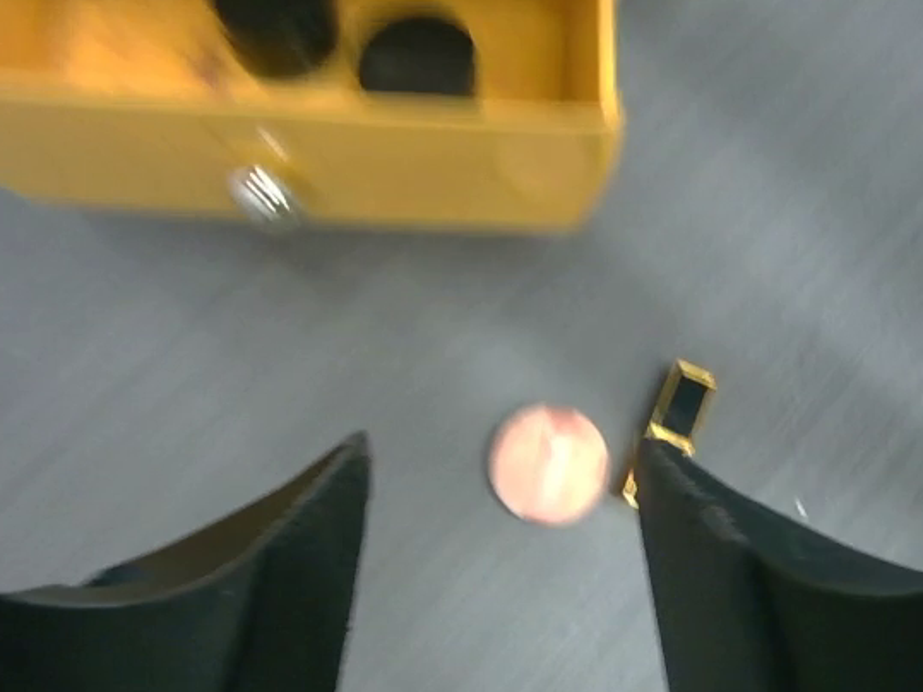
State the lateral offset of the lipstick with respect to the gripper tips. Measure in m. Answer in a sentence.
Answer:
I need to move sideways to line up with the lipstick, and the move is 0.080 m right.
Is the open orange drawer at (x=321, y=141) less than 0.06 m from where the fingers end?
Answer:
no
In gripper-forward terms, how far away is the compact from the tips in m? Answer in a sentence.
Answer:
The gripper's remaining advance to be level with the compact is 0.095 m.
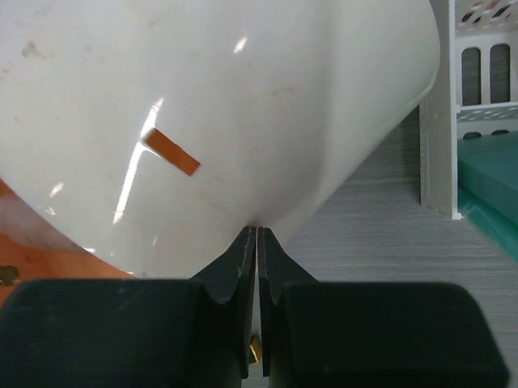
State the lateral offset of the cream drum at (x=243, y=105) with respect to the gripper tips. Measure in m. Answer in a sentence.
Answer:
I need to move sideways to line up with the cream drum at (x=243, y=105), and the move is 0.004 m left.
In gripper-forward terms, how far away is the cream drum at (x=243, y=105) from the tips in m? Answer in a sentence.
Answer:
The gripper's remaining advance to be level with the cream drum at (x=243, y=105) is 0.030 m.
